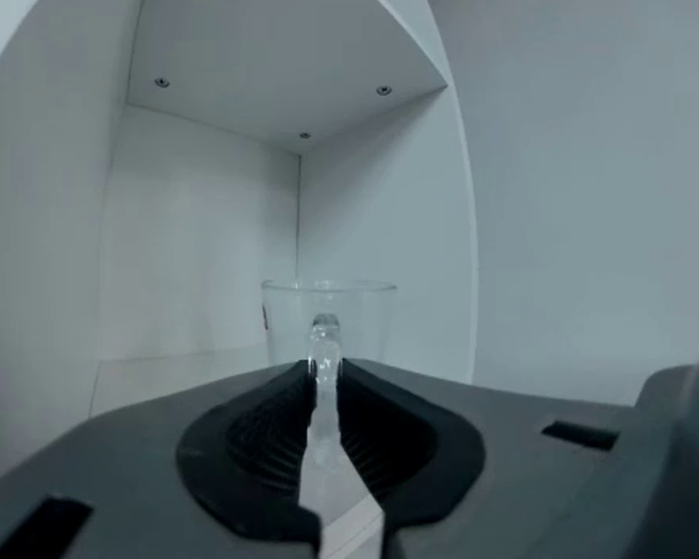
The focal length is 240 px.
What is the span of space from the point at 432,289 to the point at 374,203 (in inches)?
4.45

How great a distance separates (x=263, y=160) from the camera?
0.974 ft

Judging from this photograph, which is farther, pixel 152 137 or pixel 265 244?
pixel 265 244

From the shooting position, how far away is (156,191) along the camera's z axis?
0.20 m

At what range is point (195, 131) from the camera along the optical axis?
0.22 m

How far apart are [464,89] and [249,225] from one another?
615 millimetres

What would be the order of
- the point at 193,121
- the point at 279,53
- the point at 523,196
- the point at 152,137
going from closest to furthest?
the point at 279,53, the point at 152,137, the point at 193,121, the point at 523,196

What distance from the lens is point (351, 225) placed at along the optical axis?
28.7 cm

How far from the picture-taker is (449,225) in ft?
0.69

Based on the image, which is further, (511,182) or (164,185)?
(511,182)

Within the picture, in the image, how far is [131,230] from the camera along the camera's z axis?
0.608 feet

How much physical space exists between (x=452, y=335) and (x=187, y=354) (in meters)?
0.28

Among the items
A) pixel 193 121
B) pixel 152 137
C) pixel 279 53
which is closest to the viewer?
pixel 279 53

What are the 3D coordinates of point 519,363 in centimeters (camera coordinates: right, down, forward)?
(35.9, 18.5, 45.9)

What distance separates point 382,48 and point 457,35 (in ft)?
2.02

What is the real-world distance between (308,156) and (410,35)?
22.9 centimetres

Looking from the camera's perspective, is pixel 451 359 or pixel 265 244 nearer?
pixel 451 359

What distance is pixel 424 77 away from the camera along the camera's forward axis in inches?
7.30

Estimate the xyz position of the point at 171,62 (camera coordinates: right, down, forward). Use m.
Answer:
(-0.157, -0.191, 0.126)

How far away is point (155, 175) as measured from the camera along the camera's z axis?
0.20 meters

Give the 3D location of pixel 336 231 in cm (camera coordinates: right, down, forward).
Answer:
(-1.6, -6.1, 30.3)

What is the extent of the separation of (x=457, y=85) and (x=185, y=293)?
0.74 metres

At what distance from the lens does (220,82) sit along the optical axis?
6.60 inches
